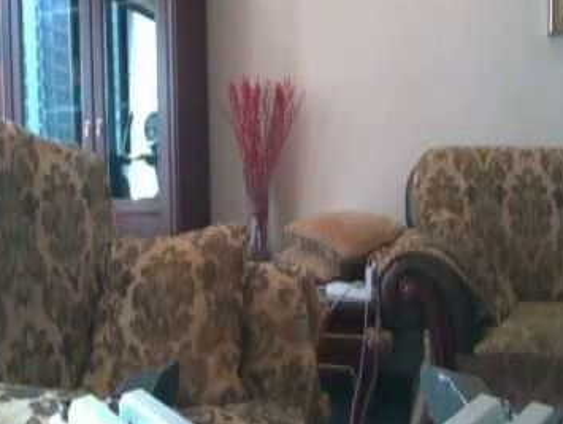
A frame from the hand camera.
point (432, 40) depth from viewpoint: 8.8 ft
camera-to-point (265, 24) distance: 9.6 ft
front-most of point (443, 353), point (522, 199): Point (443, 353)
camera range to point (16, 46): 9.5 ft
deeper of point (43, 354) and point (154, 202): Point (154, 202)
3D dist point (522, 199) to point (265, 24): 5.0 ft
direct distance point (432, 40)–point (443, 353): 4.5 ft
